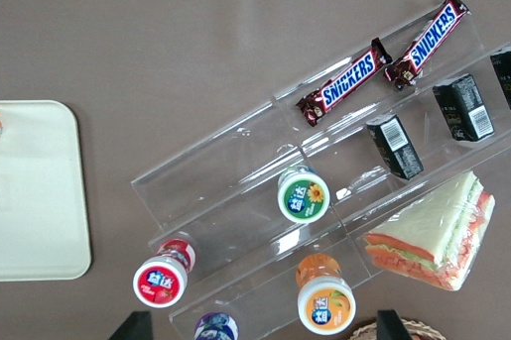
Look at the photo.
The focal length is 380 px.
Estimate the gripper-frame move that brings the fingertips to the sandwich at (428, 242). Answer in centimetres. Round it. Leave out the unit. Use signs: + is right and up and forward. [13, -3, 19]
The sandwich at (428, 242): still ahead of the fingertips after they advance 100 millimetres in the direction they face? yes
